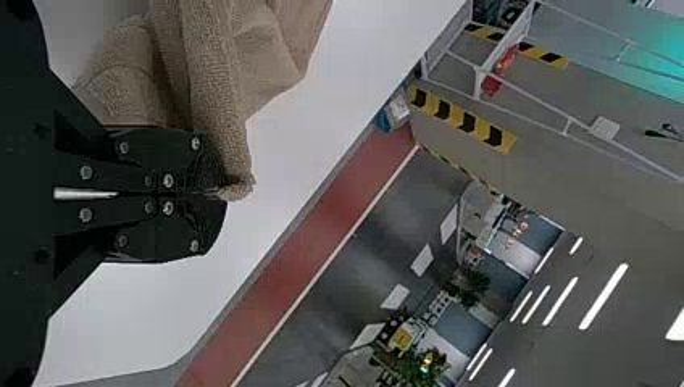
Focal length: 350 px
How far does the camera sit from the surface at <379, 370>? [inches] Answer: 339.9 inches
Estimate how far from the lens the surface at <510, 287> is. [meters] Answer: 13.220 meters
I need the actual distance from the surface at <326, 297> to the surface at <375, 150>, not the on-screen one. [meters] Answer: 1.847 meters
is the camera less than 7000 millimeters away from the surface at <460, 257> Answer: Nope
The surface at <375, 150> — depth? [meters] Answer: 2.622 meters
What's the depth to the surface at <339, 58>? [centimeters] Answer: 46.4 centimeters
